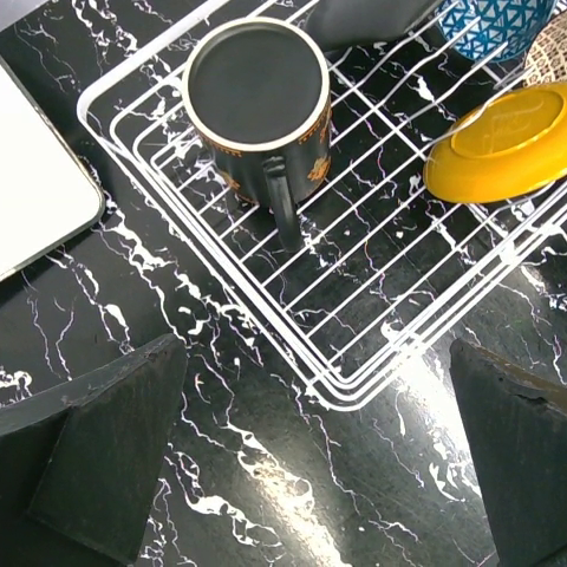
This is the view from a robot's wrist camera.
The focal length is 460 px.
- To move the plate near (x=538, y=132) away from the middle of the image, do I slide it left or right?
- right
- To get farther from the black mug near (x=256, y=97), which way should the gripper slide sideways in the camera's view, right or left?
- right
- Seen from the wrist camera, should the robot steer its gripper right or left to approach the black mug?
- left
